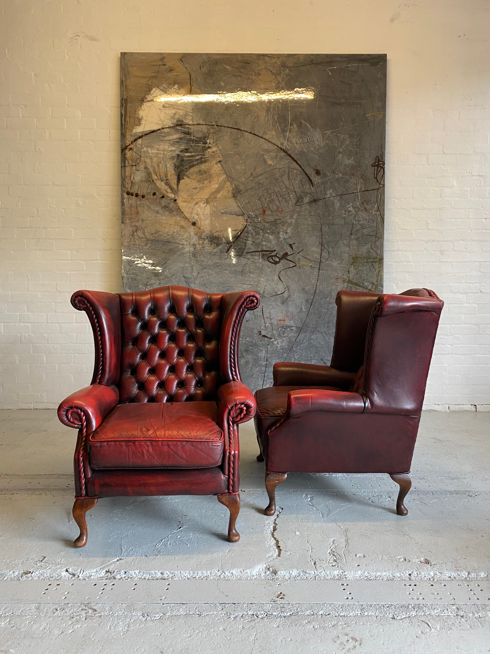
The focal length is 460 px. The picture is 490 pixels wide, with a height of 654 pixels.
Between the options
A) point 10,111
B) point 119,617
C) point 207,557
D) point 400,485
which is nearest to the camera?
point 119,617

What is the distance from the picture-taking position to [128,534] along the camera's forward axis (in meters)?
1.97

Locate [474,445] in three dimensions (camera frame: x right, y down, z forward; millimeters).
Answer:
(1502, 777, 3029)

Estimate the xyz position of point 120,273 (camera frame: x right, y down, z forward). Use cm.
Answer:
(-101, -43, 375)

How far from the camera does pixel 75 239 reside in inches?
147

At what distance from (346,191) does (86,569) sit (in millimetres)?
3106

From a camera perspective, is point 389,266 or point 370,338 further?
point 389,266

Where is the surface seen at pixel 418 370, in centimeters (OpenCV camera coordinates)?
(78, 19, 209)

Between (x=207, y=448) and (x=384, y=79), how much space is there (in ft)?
10.6

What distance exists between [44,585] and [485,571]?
161 centimetres

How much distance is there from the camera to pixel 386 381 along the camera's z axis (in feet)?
6.82

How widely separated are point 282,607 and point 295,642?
0.47ft

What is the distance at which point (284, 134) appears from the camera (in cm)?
365

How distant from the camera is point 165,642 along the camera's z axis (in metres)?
1.39

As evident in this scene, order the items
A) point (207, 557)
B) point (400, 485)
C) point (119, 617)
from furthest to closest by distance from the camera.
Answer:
1. point (400, 485)
2. point (207, 557)
3. point (119, 617)

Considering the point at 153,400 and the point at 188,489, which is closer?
the point at 188,489

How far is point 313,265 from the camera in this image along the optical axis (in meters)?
3.70

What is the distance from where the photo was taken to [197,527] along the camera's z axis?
2.05 meters

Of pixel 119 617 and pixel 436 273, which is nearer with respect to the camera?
pixel 119 617

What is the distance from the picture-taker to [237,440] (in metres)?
1.97

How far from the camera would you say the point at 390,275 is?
148 inches

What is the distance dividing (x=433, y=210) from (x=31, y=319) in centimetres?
338

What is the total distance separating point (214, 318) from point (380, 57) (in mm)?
2631
